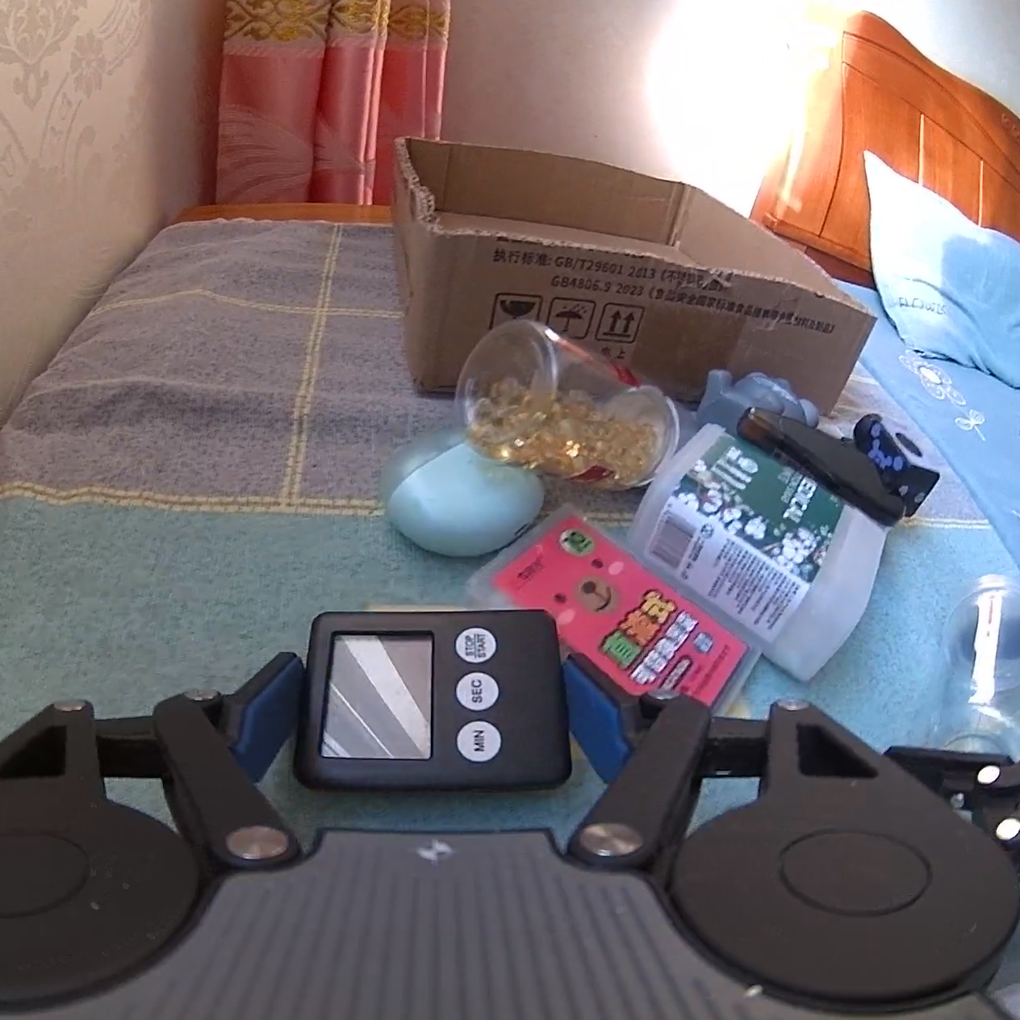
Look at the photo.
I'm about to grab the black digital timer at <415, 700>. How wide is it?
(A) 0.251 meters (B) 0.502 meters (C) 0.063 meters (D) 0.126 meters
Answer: (C) 0.063 meters
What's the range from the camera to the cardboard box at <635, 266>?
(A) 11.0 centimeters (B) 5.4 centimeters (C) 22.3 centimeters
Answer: (C) 22.3 centimeters
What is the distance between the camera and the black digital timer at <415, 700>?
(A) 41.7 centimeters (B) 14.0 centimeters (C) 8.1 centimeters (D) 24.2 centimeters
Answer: (B) 14.0 centimeters
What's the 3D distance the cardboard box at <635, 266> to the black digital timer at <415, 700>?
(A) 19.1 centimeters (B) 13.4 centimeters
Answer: (A) 19.1 centimeters
